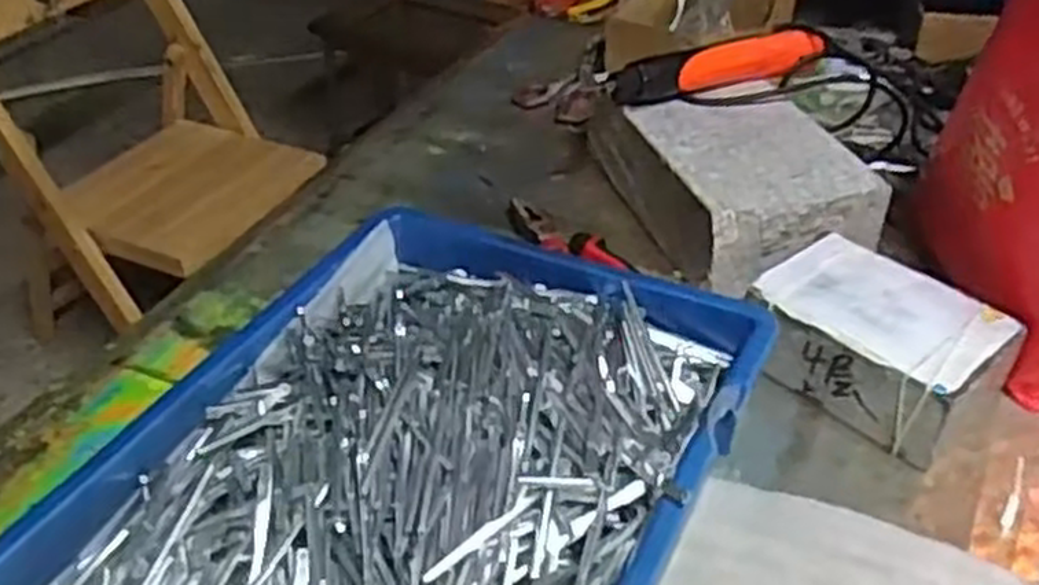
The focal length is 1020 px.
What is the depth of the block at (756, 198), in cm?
82.8
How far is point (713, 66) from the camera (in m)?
0.80
